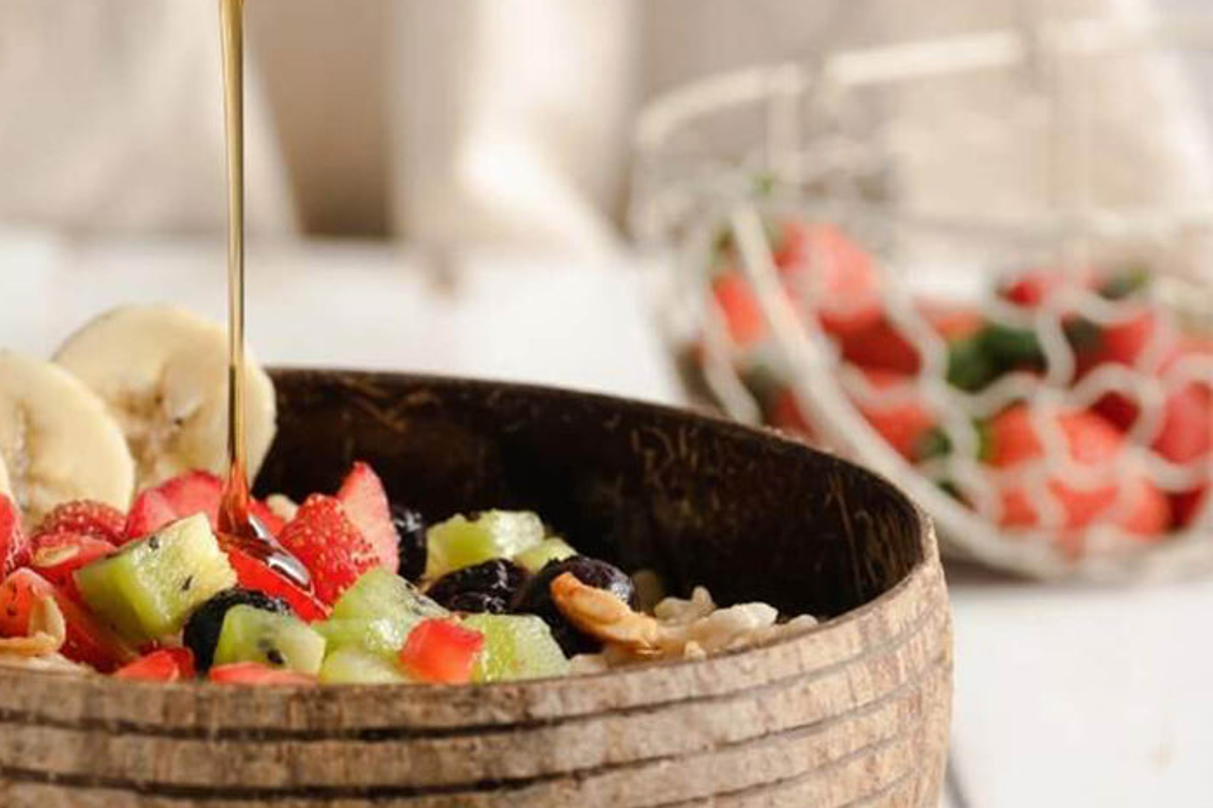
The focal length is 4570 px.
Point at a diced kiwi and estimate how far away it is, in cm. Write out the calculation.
Location: (157, 581)
Opposite edges: (94, 612), (222, 547)
Span in the image = √((222 - 94)² + (612 - 547)²) = 144 px
True span ≈ 1.5 cm
Depth = focal length × true span / span in the image = 4570 × 1.5 / 144 = 47.6 cm
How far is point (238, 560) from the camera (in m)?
0.502
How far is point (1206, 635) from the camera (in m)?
0.729
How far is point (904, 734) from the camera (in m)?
0.461
